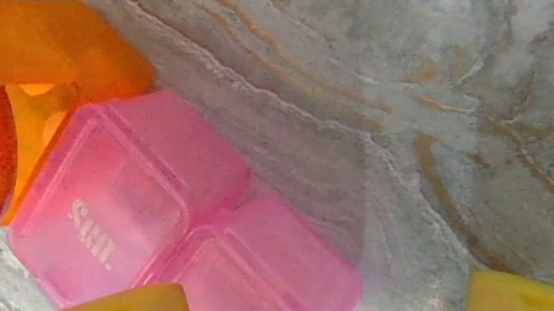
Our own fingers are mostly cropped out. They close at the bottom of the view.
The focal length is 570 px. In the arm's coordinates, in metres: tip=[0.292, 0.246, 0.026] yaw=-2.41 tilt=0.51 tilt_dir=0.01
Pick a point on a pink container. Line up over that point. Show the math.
Pink container: at (266, 298)
Where the gripper would land: (325, 302)
Gap right in the picture ≈ -0.007 m
Gap up in the picture ≈ 0.003 m
Picture right, in the arm's axes = (cos(yaw), sin(yaw)) = (cos(-2.41), sin(-2.41)) = (-0.744, -0.668)
Picture up, in the arm's axes = (-sin(yaw), cos(yaw)) = (0.668, -0.744)
Move = gap right * picture right + gap up * picture up = -0.007 * (-0.744, -0.668) + 0.003 * (0.668, -0.744) = (0.007, 0.002) m
Target = tip + move = (0.292, 0.246) + (0.007, 0.002) = (0.299, 0.248) m
Length of the move = sqrt(0.007^2 + 0.002^2) = 0.007 m
Lined up before moving (within 0.02 m)? 0.007 < 0.02, so yes
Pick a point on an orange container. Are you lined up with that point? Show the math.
Orange container: at (71, 67)
Where the gripper would land: (325, 302)
Gap right in the picture ≈ -0.044 m
Gap up in the picture ≈ 0.039 m
Picture right, in the arm's axes = (cos(yaw), sin(yaw)) = (cos(-2.41), sin(-2.41)) = (-0.744, -0.668)
Picture up, in the arm's axes = (-sin(yaw), cos(yaw)) = (0.668, -0.744)
Move = gap right * picture right + gap up * picture up = -0.044 * (-0.744, -0.668) + 0.039 * (0.668, -0.744) = (0.059, 0.000) m
Target = tip + move = (0.292, 0.246) + (0.059, 0.000) = (0.351, 0.246) m
Length of the move = sqrt(0.059^2 + 0.000^2) = 0.059 m
Lined up (within 0.02 m)? 0.059 >= 0.02, so no
